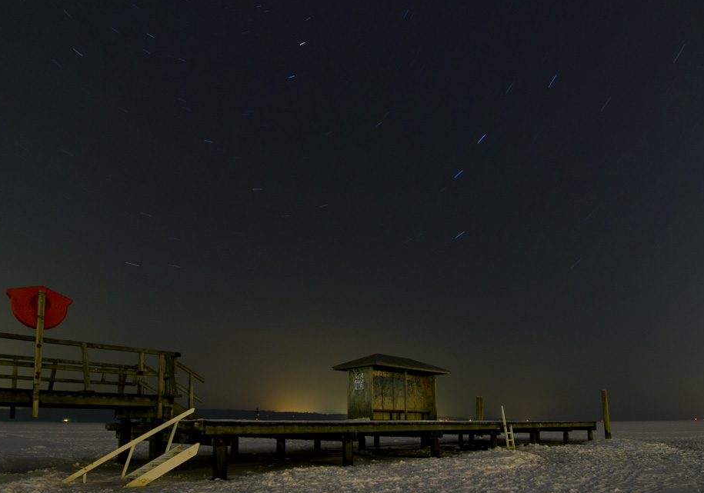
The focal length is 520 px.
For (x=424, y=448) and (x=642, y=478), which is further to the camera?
(x=424, y=448)

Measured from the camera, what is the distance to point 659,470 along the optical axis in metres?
15.7

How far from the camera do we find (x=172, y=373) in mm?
15105

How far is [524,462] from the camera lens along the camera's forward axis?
649 inches

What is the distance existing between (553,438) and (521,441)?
6.31 metres

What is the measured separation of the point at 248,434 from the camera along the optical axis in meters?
13.8

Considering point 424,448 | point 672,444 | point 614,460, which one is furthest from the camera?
point 672,444

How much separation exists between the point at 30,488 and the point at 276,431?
229 inches

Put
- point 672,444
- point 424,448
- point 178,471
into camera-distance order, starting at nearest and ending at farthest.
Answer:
point 178,471
point 424,448
point 672,444

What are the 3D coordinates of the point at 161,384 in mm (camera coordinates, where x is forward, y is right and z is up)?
(14778, -5370, -3897)

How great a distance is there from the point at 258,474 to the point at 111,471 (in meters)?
4.66

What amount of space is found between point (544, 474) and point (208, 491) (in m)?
8.86

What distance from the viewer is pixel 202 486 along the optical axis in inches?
464

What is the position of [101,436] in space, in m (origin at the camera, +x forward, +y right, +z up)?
(45.85, -21.89, -16.65)

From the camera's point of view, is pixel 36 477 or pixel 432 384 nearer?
pixel 36 477

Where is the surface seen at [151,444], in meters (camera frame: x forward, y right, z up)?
(15.63, -5.98, -5.92)

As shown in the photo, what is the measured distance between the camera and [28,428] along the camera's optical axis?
6741 cm

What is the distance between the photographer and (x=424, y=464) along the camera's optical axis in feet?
53.1

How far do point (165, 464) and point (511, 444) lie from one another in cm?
1640

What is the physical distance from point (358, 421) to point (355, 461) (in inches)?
51.9

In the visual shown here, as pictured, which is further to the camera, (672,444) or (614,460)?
(672,444)

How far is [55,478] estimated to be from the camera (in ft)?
41.4

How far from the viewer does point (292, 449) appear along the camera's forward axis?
24.9 metres
